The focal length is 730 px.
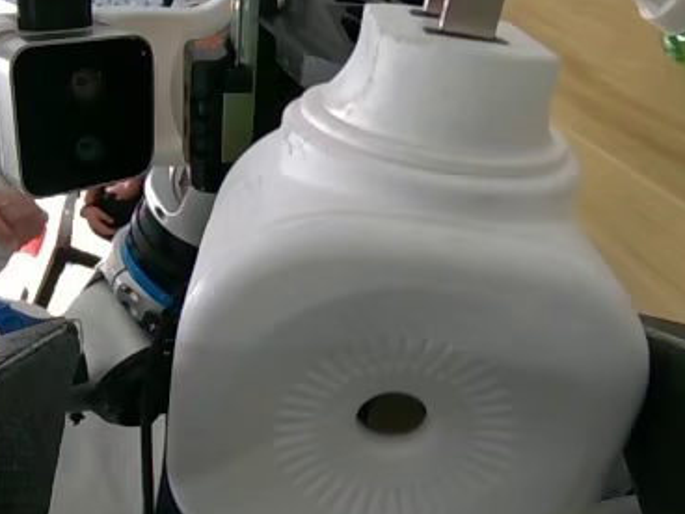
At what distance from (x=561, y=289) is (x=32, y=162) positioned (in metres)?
0.16

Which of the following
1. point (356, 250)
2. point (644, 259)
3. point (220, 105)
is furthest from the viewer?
point (644, 259)

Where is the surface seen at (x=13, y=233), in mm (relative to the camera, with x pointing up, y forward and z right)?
(28, 857, -402)

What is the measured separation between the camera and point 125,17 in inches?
8.04

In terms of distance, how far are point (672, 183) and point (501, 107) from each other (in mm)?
355

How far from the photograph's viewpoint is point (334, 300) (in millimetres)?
77

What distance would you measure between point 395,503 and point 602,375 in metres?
0.03

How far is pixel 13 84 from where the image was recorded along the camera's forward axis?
182 mm

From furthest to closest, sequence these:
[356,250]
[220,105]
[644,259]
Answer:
[644,259], [220,105], [356,250]

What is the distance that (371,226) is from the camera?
0.251ft

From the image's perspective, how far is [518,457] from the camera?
91 millimetres

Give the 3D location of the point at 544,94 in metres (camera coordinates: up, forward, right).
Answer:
(0.018, 0.081, 0.022)

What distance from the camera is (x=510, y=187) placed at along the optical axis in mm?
81

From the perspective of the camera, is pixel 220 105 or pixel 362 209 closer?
pixel 362 209

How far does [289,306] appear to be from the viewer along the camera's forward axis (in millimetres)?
77

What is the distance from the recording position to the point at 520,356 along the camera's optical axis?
82mm

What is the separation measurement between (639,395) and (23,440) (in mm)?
70

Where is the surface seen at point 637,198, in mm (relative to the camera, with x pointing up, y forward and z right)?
(32, 415, 161)

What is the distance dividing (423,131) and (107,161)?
5.61 inches

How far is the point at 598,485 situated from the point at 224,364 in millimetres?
50

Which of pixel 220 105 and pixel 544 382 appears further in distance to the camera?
pixel 220 105

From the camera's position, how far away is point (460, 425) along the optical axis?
89 millimetres

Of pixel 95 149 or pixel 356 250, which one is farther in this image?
pixel 95 149
